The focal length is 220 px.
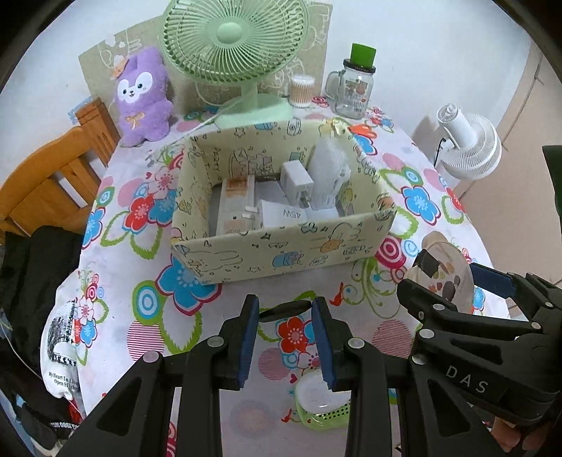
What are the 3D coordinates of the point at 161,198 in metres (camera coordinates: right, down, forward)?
(-0.193, -0.074, 0.297)

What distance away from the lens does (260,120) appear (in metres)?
0.376

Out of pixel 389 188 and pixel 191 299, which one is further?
pixel 389 188

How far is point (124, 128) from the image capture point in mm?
323

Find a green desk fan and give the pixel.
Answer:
(234, 39)

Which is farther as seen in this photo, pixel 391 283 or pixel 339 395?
pixel 391 283

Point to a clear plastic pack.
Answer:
[328,176]

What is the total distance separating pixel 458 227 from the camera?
0.959 ft

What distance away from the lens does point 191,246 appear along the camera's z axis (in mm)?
154

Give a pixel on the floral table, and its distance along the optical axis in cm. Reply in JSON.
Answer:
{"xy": [116, 253], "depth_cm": 24.9}

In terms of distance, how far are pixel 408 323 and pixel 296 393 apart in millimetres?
156

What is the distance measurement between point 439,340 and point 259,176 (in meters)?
0.283

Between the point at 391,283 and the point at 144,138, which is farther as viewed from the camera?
the point at 144,138

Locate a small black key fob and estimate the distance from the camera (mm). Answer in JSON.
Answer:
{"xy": [283, 310], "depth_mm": 122}

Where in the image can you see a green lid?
[363,56]

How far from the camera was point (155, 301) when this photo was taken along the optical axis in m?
0.223

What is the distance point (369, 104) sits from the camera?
0.486 m

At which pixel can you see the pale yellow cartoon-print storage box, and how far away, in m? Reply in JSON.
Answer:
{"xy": [281, 253], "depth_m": 0.189}

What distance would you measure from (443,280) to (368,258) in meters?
0.129

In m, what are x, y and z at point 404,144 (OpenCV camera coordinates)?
(0.277, -0.230, 0.395)

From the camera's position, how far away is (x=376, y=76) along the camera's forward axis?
0.447 meters

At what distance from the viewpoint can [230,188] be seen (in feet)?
0.876

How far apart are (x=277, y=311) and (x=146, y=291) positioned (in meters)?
0.199
